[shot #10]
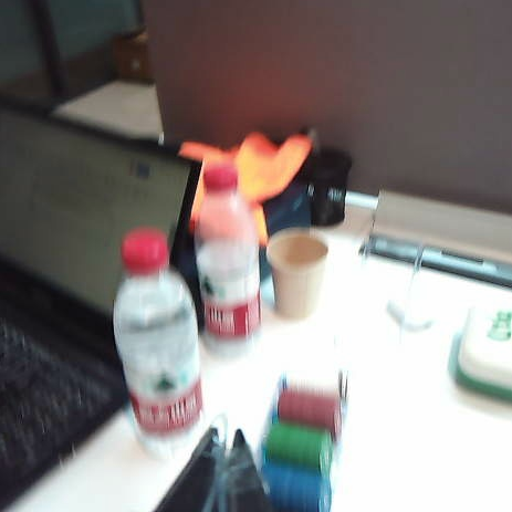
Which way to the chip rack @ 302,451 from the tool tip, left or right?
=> right
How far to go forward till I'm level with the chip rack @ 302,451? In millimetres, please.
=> 225
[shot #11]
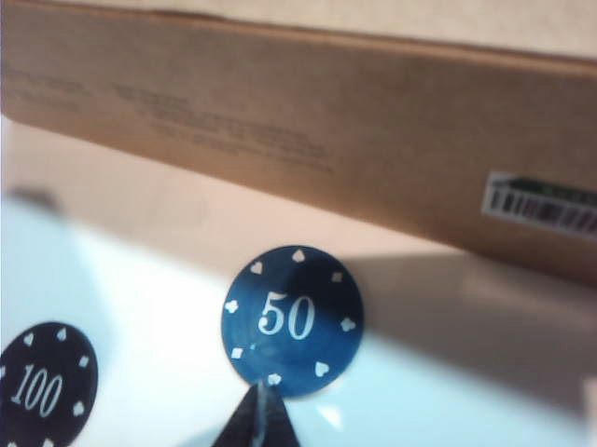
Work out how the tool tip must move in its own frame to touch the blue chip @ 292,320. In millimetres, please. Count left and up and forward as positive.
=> (-6, +1, +19)
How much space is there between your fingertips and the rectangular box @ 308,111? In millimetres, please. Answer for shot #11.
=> 61
